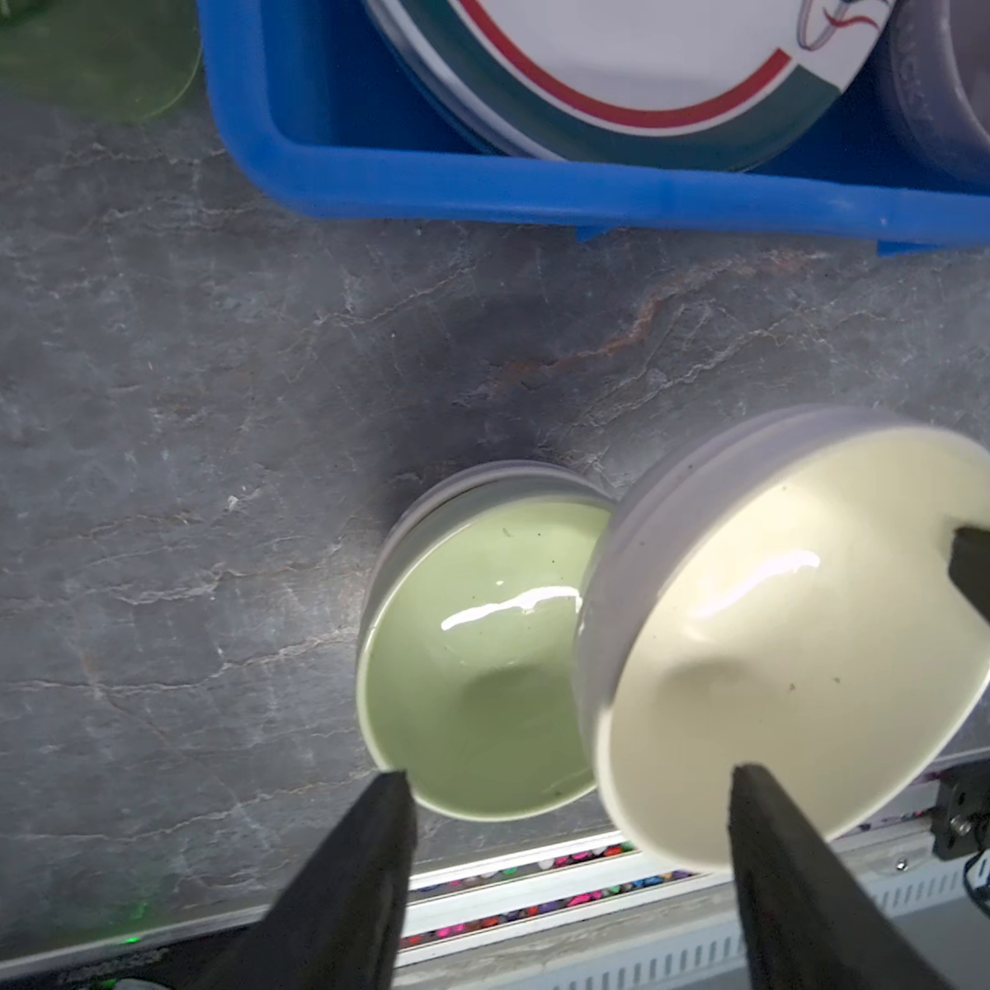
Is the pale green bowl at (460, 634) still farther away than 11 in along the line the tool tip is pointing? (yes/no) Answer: no
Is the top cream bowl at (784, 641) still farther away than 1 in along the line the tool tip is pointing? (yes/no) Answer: yes
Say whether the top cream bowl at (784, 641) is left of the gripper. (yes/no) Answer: no
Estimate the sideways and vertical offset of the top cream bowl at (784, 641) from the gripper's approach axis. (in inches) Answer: 2.8 to the right, 1.2 down
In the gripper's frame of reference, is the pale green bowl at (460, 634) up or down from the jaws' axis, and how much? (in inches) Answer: 2.3 down
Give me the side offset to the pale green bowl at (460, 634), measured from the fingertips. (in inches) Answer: 1.4 to the left
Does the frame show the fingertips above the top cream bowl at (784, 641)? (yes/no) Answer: no
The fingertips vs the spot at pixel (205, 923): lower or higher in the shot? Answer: higher
